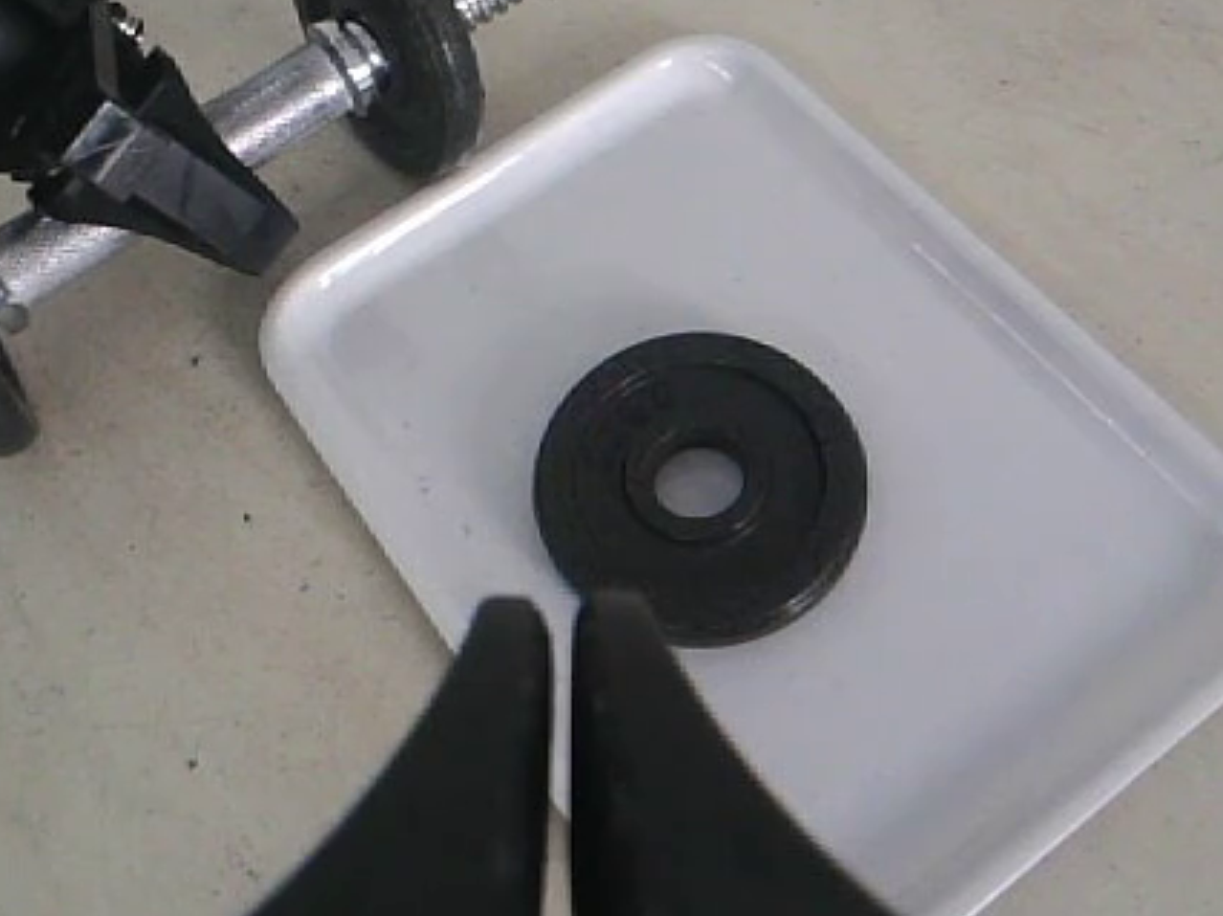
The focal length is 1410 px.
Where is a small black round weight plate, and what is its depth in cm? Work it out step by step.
Pixel: (742, 572)
Opposite edges: (560, 406), (844, 561)
Apparent span = √((844 - 560)² + (561 - 406)²) = 324 px
Actual span ≈ 8.9 cm
Depth = focal length · actual span / apparent span = 1410 · 8.9 / 324 = 38.7 cm
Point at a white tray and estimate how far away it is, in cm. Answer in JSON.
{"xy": [1069, 581], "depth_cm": 37.5}
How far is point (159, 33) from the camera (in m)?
0.52
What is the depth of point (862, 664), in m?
0.37
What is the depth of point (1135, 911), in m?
0.33
